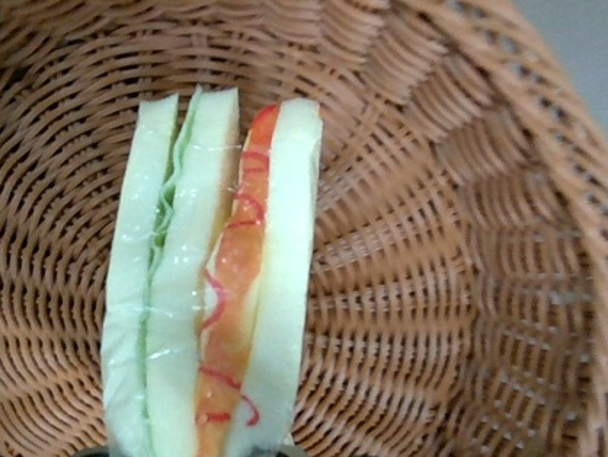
Would the spot at x=595, y=319 be more than 30 cm from the camera in this shot? Write 1 for yes and 0 for no.
0
I'd like to know the distance between the spot at x=595, y=319 and the spot at x=175, y=108.
13.6 cm
If you measured straight from the spot at x=96, y=156 to the spot at x=301, y=262 with a ruler, what would you get?
My estimate is 11.5 cm.
How far away does the spot at x=175, y=108 sit from the point where this was shot?
Maybe 14.1 cm.
Depth to the spot at x=403, y=101, please.
That's 19.4 cm.
